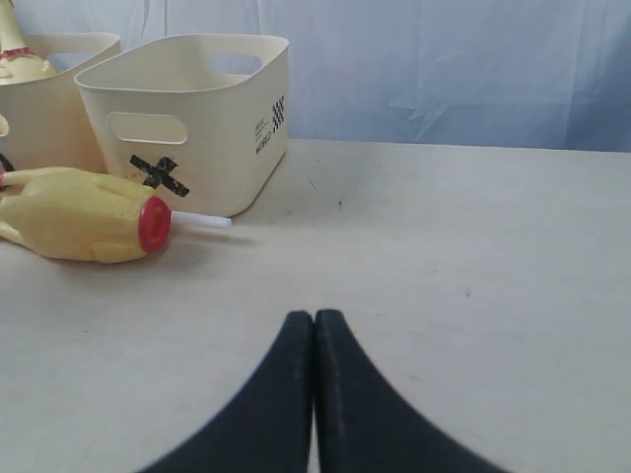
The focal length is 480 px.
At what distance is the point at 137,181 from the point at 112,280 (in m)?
0.110

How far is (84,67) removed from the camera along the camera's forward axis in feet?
1.699

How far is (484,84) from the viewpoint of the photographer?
2.417 ft

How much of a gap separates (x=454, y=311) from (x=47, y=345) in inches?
12.43

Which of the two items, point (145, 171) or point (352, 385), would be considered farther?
point (145, 171)

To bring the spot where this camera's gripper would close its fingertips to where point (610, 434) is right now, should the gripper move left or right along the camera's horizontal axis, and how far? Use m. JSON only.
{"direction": "right", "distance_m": 0.181}

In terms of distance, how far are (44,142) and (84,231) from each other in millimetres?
146

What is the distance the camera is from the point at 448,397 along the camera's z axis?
1.060 ft

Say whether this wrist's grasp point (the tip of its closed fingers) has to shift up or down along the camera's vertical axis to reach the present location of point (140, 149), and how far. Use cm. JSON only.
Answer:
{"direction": "up", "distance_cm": 9.6}

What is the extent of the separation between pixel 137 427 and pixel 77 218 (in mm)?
189

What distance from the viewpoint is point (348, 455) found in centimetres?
6.2

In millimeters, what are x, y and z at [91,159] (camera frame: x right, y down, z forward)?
(-252, -64, 554)

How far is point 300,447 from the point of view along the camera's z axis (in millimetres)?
64

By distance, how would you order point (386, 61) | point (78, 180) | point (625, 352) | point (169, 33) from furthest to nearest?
point (169, 33) → point (386, 61) → point (78, 180) → point (625, 352)

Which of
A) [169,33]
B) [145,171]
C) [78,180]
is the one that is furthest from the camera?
[169,33]

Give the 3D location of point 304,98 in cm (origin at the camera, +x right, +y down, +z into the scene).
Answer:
(-1.6, -19.7, 81.3)

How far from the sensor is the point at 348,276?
0.431m

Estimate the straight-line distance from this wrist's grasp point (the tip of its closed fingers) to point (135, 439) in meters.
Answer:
0.240

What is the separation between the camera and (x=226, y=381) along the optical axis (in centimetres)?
33.9

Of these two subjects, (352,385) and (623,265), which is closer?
(352,385)

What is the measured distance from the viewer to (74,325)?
39.0 cm

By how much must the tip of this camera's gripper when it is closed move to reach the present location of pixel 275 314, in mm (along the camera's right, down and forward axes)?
(-31, 48, 273)

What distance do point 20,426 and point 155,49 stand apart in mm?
456

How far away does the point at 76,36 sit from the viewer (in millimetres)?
658

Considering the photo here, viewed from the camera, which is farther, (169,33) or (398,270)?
(169,33)

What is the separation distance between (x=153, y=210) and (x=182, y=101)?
0.099m

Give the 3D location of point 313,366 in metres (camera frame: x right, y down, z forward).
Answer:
(0.000, 0.029, 0.093)
